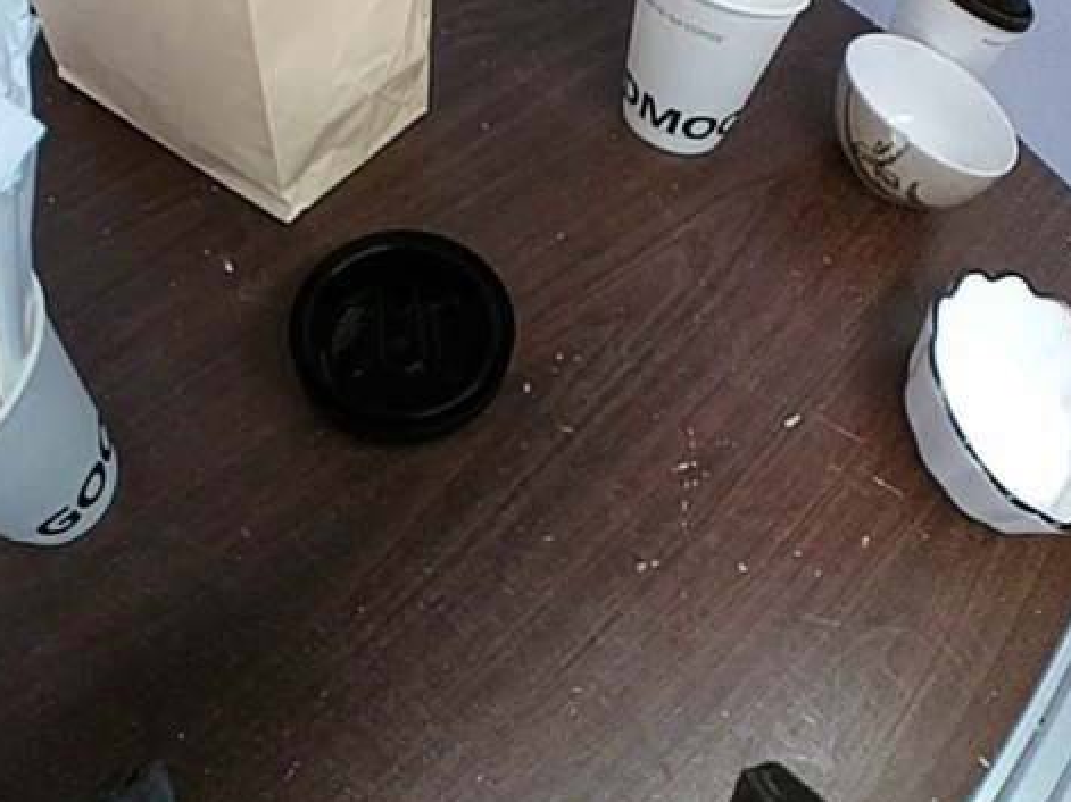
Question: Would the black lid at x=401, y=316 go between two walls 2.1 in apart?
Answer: No

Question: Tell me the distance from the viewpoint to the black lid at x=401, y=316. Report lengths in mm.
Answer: Seen from the camera, the black lid at x=401, y=316 lies at a depth of 319 mm.

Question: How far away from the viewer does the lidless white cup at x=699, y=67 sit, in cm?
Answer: The z-distance from the camera to the lidless white cup at x=699, y=67 is 33.3 cm.

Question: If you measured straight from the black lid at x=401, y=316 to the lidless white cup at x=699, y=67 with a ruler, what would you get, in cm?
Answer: The vector from the black lid at x=401, y=316 to the lidless white cup at x=699, y=67 has a length of 19.2 cm.

